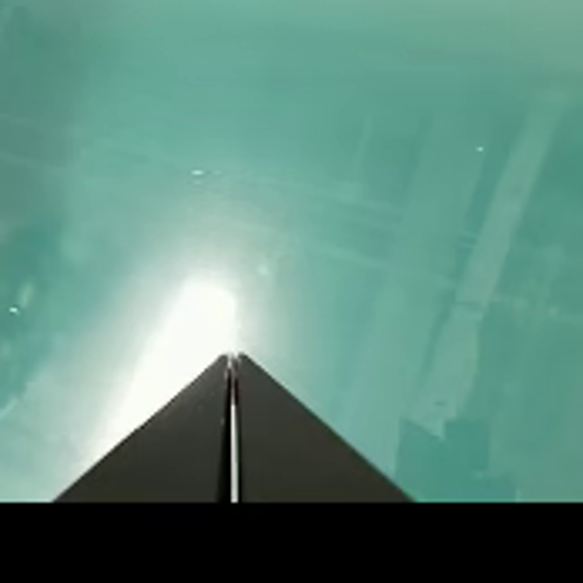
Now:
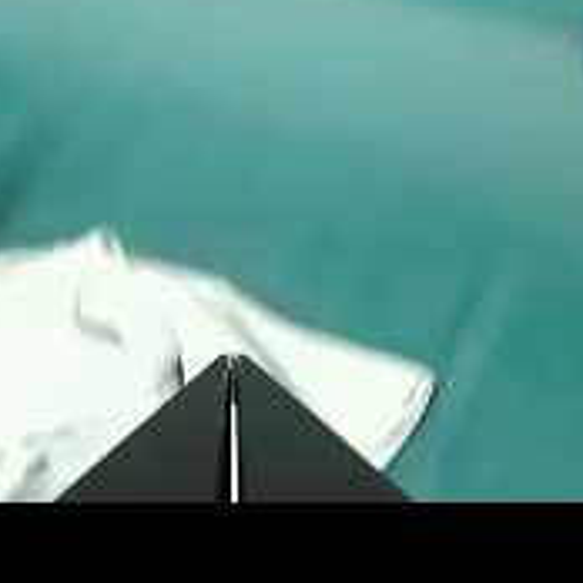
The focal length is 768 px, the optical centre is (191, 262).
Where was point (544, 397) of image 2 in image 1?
out of view
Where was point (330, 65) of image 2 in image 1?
out of view
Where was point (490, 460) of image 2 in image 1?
[526, 288]
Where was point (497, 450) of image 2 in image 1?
[533, 275]
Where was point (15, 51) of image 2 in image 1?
out of view
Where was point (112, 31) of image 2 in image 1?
out of view
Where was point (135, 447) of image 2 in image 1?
on the gripper
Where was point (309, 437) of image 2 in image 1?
on the gripper
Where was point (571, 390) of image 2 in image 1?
out of view
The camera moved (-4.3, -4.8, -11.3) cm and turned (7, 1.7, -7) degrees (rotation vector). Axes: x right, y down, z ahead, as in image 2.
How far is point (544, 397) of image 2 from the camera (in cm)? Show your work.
In image 1: out of view, so can't triangulate
Depth by eye ≈ 49.5 cm
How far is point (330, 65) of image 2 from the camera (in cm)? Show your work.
In image 1: out of view, so can't triangulate
Depth by eye ≈ 62.5 cm
